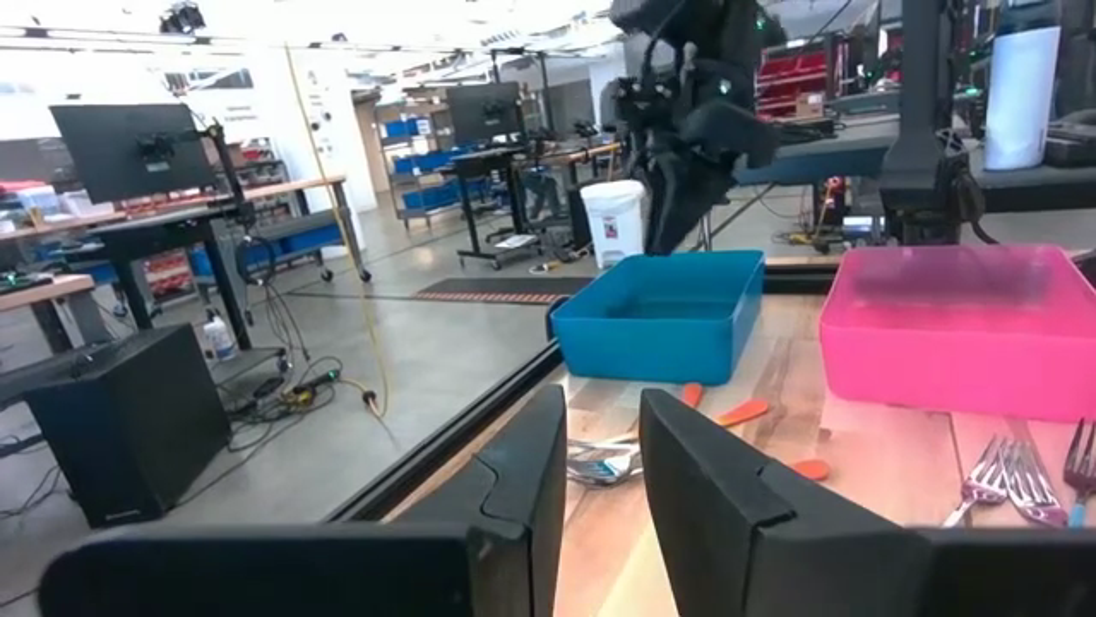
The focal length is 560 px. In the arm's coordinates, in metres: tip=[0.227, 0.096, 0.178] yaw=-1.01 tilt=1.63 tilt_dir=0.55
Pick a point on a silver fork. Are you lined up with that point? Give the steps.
Silver fork: pixel (1033, 497)
Spot straight below the gripper: below the image
Gap right in the image ≈ 0.249 m
Gap up in the image ≈ 0.181 m
Image right, in the arm's axes = (cos(yaw), sin(yaw)) = (cos(-1.01), sin(-1.01)) = (0.532, -0.847)
Image up, in the arm's axes = (-sin(yaw), cos(yaw)) = (0.847, 0.532)
Move = gap right × image right + gap up × image up = 0.249 × (0.532, -0.847) + 0.181 × (0.847, 0.532) = (0.286, -0.115) m
Target = tip + move = (0.227, 0.096) + (0.286, -0.115) = (0.513, -0.019) m
Distance to move = √(0.286² + (-0.115)²) = 0.308 m
Lined up (within 0.02 m)? 0.308 ≥ 0.02, so no
